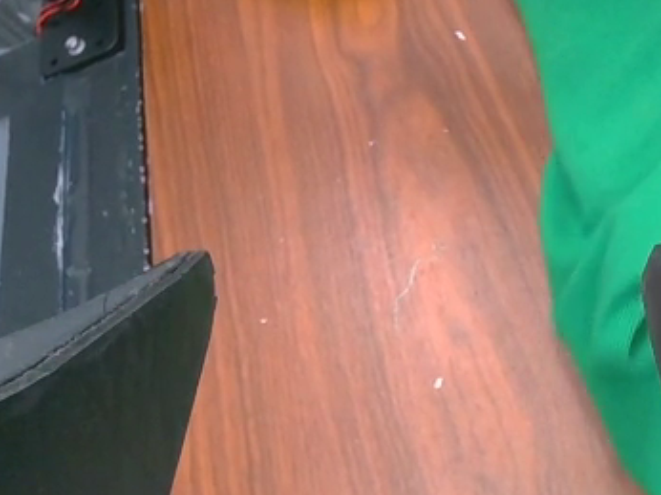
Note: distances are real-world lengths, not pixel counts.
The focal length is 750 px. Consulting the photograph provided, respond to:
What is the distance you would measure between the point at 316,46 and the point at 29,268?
23.8 centimetres

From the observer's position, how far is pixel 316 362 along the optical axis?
0.418m

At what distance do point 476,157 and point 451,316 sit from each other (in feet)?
0.305

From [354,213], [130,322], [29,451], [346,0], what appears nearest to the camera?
[29,451]

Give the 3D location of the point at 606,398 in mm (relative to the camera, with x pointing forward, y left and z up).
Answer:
(319, -119, -66)

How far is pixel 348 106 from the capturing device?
1.547 feet

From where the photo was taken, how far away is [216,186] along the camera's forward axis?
49.2 cm

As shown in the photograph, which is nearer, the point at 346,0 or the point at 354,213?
the point at 354,213

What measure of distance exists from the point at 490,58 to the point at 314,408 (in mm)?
226

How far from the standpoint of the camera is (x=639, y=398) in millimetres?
305

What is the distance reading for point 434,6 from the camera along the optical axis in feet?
1.547

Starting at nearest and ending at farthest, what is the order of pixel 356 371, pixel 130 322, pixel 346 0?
pixel 130 322 → pixel 356 371 → pixel 346 0

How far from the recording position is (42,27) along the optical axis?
2.015ft

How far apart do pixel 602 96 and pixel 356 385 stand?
19.4 cm

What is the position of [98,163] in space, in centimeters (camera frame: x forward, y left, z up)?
(53.8, 15.8, 5.9)

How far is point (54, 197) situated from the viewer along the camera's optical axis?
21.30 inches

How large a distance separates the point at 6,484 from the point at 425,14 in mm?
435

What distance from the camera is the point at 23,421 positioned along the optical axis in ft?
0.291

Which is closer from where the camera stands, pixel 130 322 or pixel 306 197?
pixel 130 322

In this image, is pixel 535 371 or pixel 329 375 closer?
pixel 535 371

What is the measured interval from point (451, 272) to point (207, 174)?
7.22 inches

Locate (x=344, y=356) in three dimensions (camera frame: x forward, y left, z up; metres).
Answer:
(0.413, -0.009, -0.058)

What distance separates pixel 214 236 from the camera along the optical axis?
1.569ft
